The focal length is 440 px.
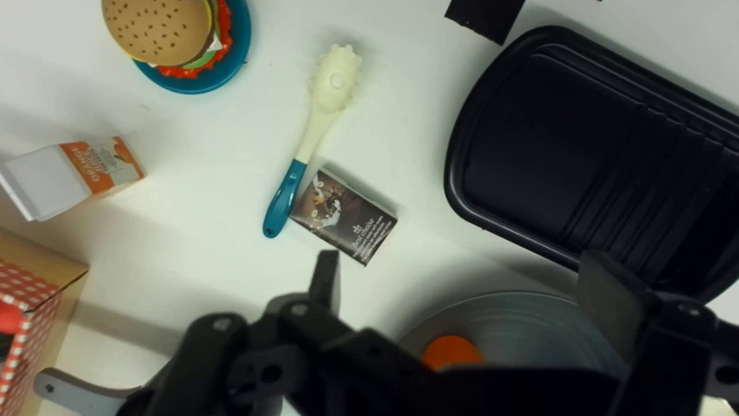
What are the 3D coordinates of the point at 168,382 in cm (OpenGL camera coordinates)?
(-4.1, -3.5, -9.0)

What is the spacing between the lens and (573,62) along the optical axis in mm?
321

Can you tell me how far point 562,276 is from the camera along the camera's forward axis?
376 millimetres

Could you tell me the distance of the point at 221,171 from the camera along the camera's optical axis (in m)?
0.363

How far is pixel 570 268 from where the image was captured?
13.54 inches

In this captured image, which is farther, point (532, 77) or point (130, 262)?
point (130, 262)

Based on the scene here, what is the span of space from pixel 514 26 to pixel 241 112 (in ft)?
0.714

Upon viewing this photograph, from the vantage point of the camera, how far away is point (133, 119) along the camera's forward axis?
353mm

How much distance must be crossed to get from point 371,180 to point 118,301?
25.3 cm

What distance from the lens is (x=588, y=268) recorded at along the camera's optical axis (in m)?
0.152

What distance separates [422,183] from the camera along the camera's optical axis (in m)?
0.360

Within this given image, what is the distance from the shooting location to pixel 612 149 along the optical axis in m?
0.341

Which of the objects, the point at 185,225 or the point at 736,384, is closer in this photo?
the point at 736,384

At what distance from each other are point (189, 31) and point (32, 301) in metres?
0.209

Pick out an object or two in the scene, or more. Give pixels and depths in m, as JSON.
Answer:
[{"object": "juice carton", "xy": [70, 176], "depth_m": 0.280}, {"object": "brown carton", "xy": [345, 215], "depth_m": 0.349}, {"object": "checkered basket", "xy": [34, 345], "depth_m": 0.316}, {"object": "pasta spoon", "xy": [316, 126], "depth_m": 0.344}, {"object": "black tray", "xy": [575, 140], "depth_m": 0.340}, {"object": "plate", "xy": [526, 321], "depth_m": 0.380}]

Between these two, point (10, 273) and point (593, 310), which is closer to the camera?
point (593, 310)

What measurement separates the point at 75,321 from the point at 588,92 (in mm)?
476

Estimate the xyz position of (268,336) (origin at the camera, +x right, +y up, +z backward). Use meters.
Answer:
(-0.026, -0.033, -0.113)
